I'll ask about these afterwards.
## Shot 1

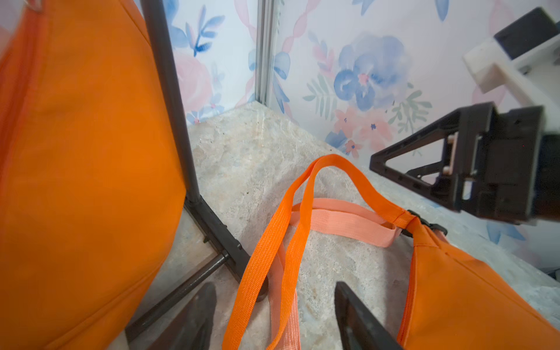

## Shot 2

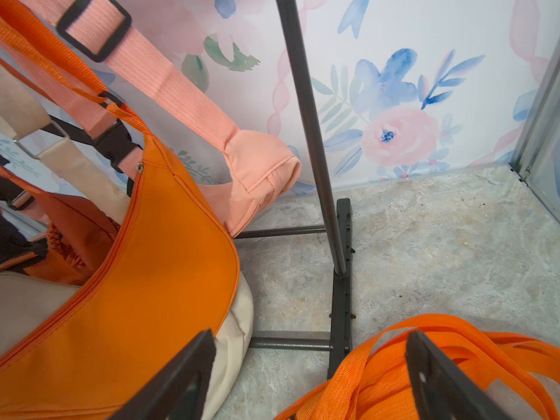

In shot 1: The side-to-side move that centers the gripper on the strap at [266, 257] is 1.1 centimeters left.
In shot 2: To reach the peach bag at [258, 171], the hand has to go left.
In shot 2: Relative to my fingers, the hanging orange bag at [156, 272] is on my left.
